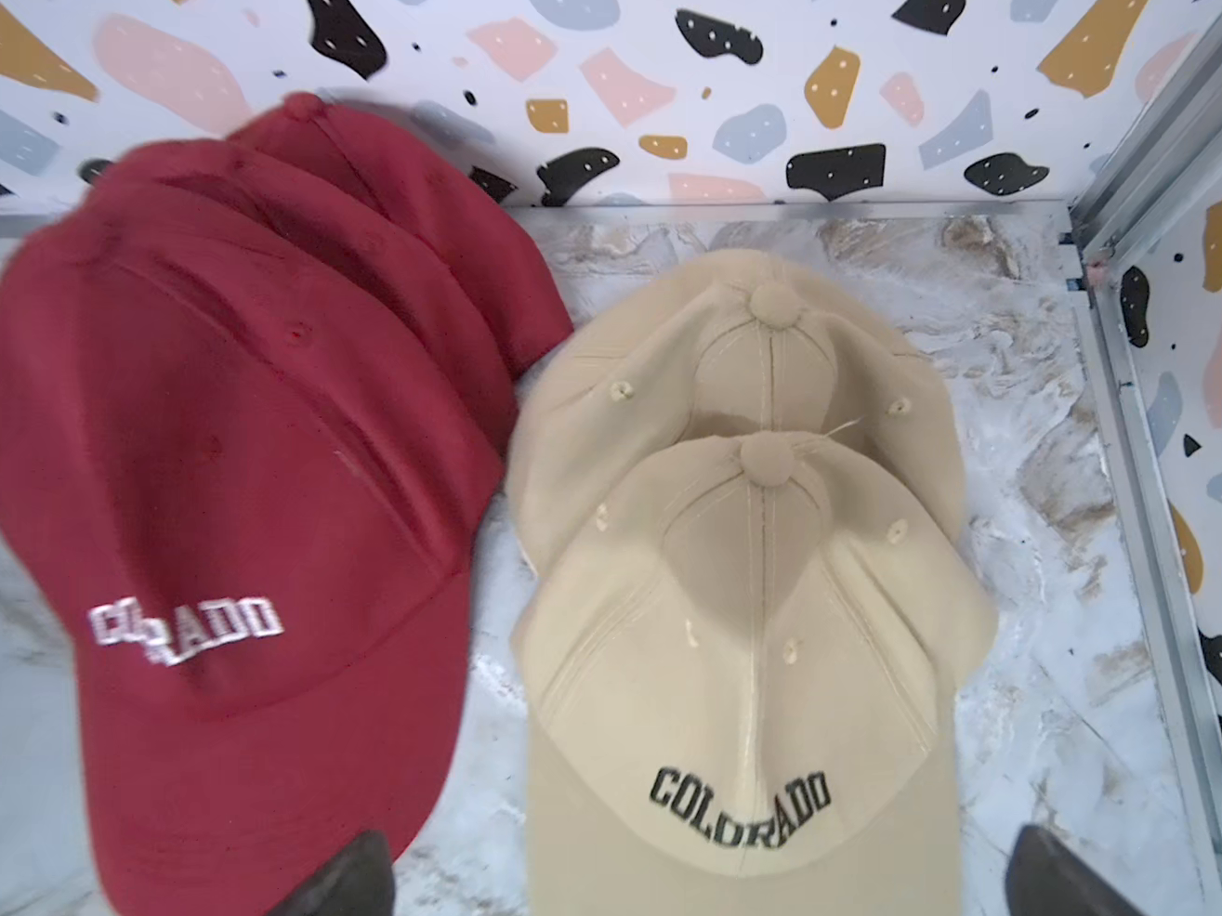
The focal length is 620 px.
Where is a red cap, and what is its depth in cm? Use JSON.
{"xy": [242, 461], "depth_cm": 21.5}
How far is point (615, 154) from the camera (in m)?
0.336
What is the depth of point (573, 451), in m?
0.240
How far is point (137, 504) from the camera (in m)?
0.202
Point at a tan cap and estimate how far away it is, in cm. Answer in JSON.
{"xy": [755, 632], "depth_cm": 19.1}
